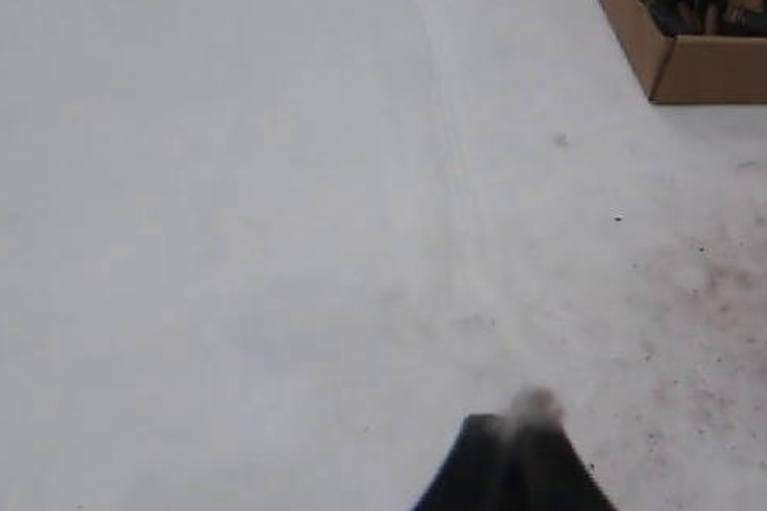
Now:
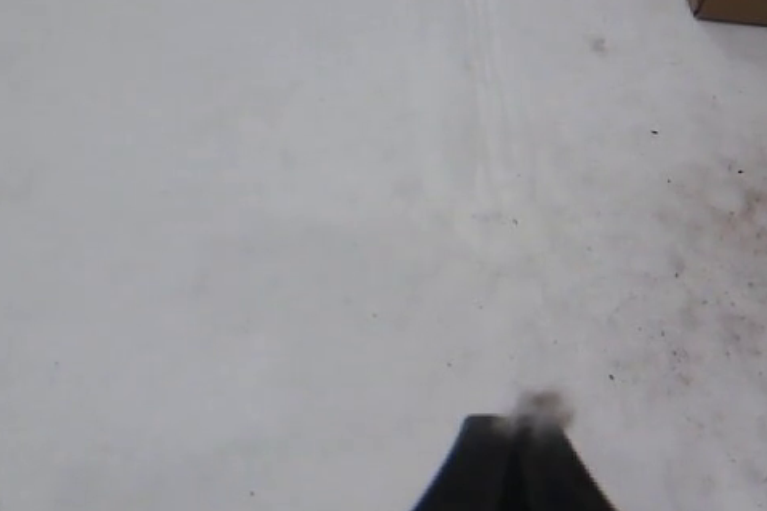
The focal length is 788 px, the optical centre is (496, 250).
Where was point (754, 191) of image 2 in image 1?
[717, 266]
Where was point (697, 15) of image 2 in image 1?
[651, 101]
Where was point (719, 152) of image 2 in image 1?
[681, 233]
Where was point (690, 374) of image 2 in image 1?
[666, 454]
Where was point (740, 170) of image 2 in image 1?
[701, 248]
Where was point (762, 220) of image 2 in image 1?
[726, 294]
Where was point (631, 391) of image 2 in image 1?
[611, 477]
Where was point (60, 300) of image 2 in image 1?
[75, 444]
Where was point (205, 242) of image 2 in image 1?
[205, 374]
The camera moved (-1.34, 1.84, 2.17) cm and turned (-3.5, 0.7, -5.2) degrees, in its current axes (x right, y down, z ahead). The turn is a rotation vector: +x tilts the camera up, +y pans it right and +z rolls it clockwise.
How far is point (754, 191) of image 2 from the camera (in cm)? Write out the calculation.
Match in image 1: (717, 266)
Lens distortion: small
Without the rotation = (717, 266) rotated by (3.5, -0.7, 5.2) degrees = (706, 237)
Parallax in x = 706 - 754 = -48 px
Pixels from centre = 706 - 496 = 210 px
Depth = (focal length × move right - pixels from centre × move ahead) / parallax = (788 × (-1.34) - 210 × 2.17) / (-48) = (-1055.92 - 455.7) / (-48) = -1511.62 / (-48) = 31.5 cm
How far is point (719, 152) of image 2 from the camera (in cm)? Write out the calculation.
Match in image 1: (681, 233)
Lens distortion: small
Without the rotation = (681, 233) rotated by (3.5, -0.7, 5.2) degrees = (674, 201)
Parallax in y = 201 - 152 = 49 px
Pixels from centre = 201 - 250 = -49 px
Depth = (focal length × move down - pixels from centre × move ahead) / parallax = (788 × 1.84 - (-49) × 2.17) / 49 = (1449.92 - (-106.33)) / 49 = 1556.25 / 49 = 31.8 cm
